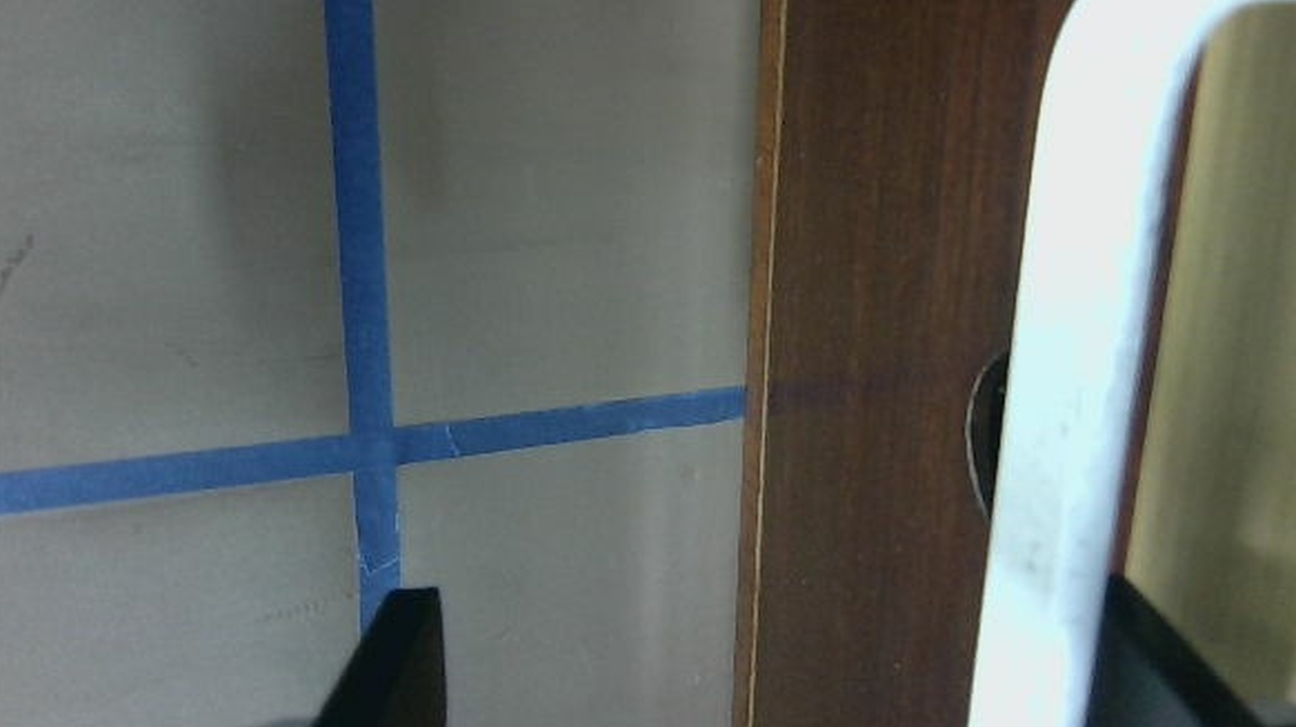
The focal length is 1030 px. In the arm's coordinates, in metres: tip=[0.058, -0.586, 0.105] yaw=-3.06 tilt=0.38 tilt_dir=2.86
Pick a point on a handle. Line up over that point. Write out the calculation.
Handle: at (1139, 21)
Going straight down, the gripper lands at: (561, 361)
Offset right in the picture ≈ 0.023 m
Offset up in the picture ≈ 0.089 m
Picture right, in the arm's axes = (cos(yaw), sin(yaw)) = (cos(-3.06), sin(-3.06)) = (-0.997, -0.082)
Picture up, in the arm's axes = (-sin(yaw), cos(yaw)) = (0.082, -0.997)
Move = offset right * picture right + offset up * picture up = 0.023 * (-0.997, -0.082) + 0.089 * (0.082, -0.997) = (-0.016, -0.091) m
New position = tip + move = (0.058, -0.586) + (-0.016, -0.091) = (0.042, -0.677) m
Distance to move = sqrt((-0.016)^2 + (-0.091)^2) = 0.092 m
Lined up before the move (within 0.02 m)? 0.092 >= 0.02, so no
